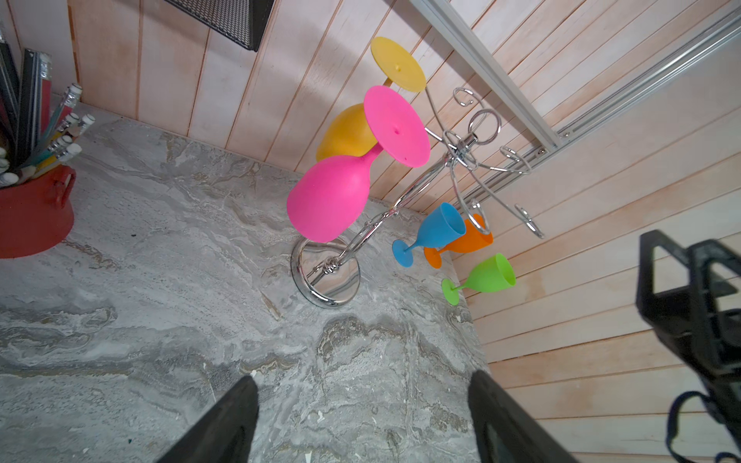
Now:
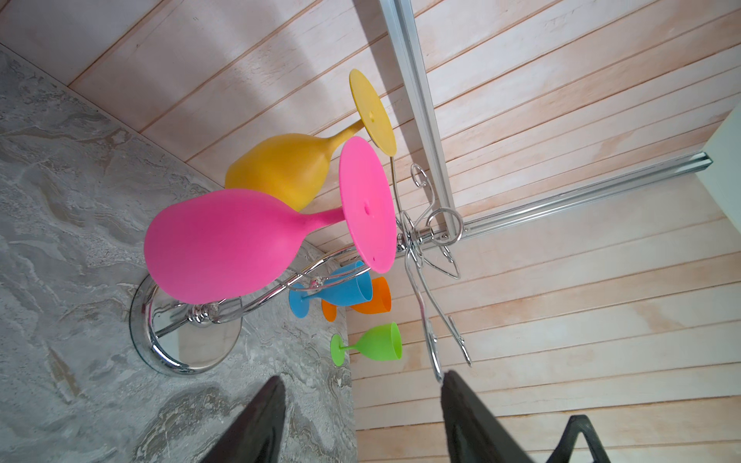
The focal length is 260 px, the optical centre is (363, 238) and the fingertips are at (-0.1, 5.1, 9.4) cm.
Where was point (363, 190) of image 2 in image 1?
[389, 118]
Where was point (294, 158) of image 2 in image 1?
[350, 124]
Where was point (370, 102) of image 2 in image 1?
[395, 56]
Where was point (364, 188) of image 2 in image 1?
[391, 116]
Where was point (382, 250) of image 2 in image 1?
[415, 152]
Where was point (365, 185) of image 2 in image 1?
[390, 114]
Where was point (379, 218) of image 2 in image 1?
[410, 134]
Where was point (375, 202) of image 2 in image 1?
[403, 123]
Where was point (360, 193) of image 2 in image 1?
[388, 121]
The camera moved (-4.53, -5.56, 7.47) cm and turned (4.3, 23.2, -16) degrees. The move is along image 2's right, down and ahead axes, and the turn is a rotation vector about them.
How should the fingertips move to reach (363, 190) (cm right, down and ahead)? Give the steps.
Same point in image 1: (389, 118)
Lens distortion: small, but non-square pixels can throw off triangulation
Estimated depth ~ 15.2 cm
Right of the camera ~ 0.0 cm
Down from the camera ~ -2.6 cm
From the fingertips = (right, down, depth) - fingertips = (0.0, -2.6, 15.2) - (-0.1, 5.1, 9.4) = (0.1, -7.7, 5.8) cm
Is that point where the fingertips would close? no
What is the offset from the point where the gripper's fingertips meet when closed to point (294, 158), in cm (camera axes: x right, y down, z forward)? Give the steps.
Same point in image 1: (350, 124)
Lens distortion: small, but non-square pixels can throw off triangulation
Estimated depth ~ 25.9 cm
Right of the camera ~ -6.9 cm
Down from the camera ~ -7.5 cm
From the fingertips = (right, down, depth) - fingertips = (-6.9, -7.5, 25.9) - (-0.1, 5.1, 9.4) = (-6.8, -12.6, 16.5) cm
Is that point where the fingertips would close? no
